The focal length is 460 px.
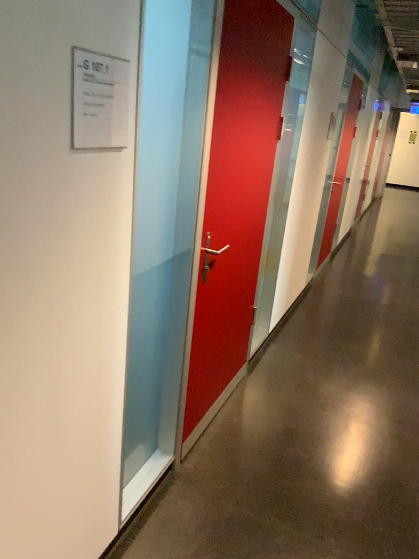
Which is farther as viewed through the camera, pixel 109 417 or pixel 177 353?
pixel 177 353

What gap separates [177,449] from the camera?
7.25 ft

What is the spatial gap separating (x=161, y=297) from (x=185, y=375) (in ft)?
1.41

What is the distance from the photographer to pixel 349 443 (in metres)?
2.49

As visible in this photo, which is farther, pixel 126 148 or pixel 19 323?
pixel 126 148

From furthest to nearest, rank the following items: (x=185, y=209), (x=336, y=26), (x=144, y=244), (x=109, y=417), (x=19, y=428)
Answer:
(x=336, y=26)
(x=185, y=209)
(x=144, y=244)
(x=109, y=417)
(x=19, y=428)

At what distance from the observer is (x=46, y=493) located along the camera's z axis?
4.13 ft

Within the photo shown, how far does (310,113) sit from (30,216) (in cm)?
273

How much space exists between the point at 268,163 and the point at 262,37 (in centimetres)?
63

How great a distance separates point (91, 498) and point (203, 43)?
1.58 m

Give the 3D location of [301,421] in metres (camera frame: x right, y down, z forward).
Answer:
(0.53, 0.84, 2.64)

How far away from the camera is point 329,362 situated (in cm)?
335

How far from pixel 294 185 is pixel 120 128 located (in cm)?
229

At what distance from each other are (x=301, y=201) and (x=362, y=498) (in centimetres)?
217

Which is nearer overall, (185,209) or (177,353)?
(185,209)

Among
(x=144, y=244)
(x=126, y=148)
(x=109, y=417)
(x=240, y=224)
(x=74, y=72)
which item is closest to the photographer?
(x=74, y=72)

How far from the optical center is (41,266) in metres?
1.05

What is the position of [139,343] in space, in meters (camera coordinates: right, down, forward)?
(-0.28, 0.28, 1.85)

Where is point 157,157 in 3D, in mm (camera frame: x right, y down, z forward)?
(-179, -403, 1607)

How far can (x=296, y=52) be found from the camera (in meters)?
2.58

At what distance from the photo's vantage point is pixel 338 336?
3.79 m

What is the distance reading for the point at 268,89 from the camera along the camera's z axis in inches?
89.4

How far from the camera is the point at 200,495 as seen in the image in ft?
6.74
